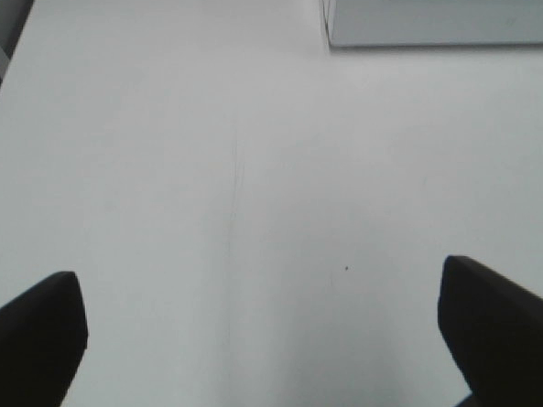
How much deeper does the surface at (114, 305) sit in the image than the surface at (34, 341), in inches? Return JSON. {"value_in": 10.5}
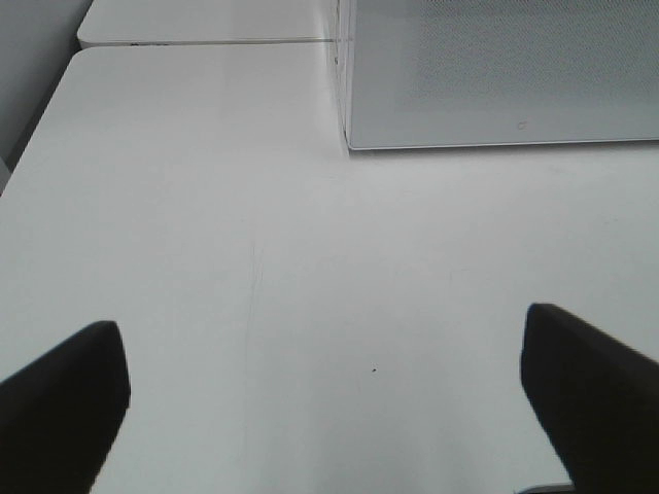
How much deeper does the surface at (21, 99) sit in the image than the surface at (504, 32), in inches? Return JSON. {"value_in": 6.4}
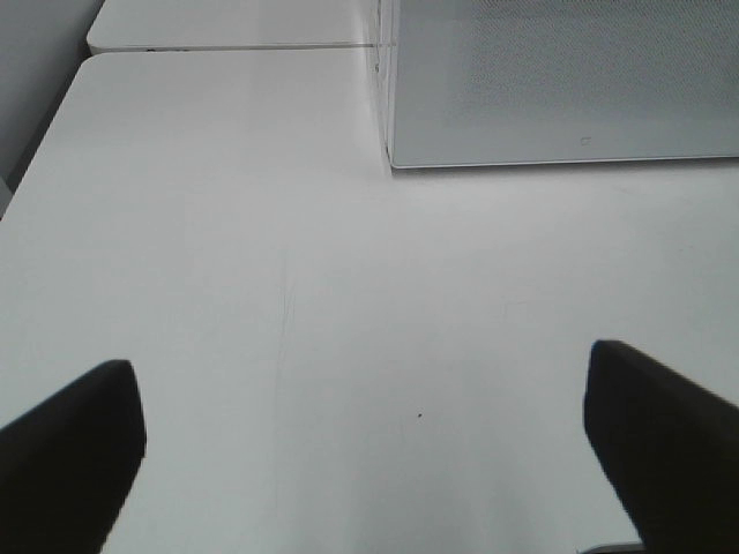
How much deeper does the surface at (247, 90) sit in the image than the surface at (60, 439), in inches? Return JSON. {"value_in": 21.6}
